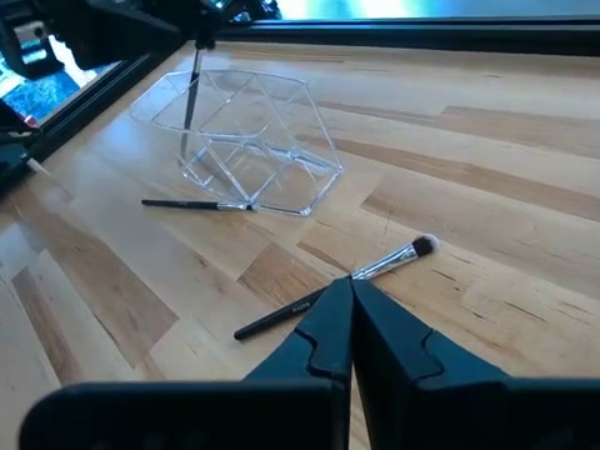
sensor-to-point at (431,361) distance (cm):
6.2
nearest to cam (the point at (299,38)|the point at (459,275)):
point at (459,275)
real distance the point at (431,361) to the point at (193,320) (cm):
24.2
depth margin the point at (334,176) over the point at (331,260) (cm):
5.1
